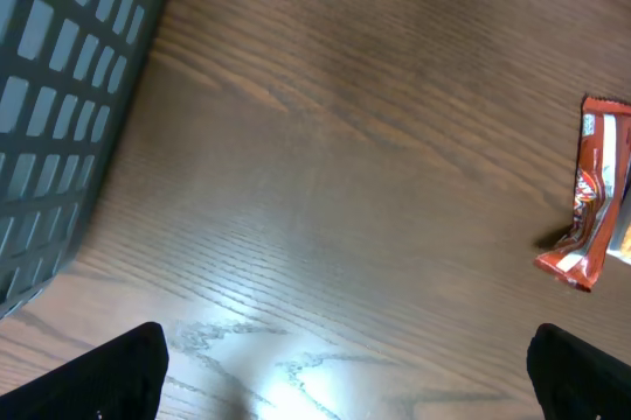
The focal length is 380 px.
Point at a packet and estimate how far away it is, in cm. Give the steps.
Location: (573, 261)
Edge pixels: (563, 280), (618, 102)
Apparent size = √((618 − 563)² + (280 − 102)²) = 186 px
True size ≈ 16.9 cm
Depth = focal length × true size ÷ apparent size = 380 × 16.9 ÷ 186 = 34.5 cm
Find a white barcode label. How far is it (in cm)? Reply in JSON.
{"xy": [589, 118], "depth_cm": 33.8}
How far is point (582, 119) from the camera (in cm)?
34.3
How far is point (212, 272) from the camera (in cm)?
33.0
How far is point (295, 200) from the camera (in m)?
0.331
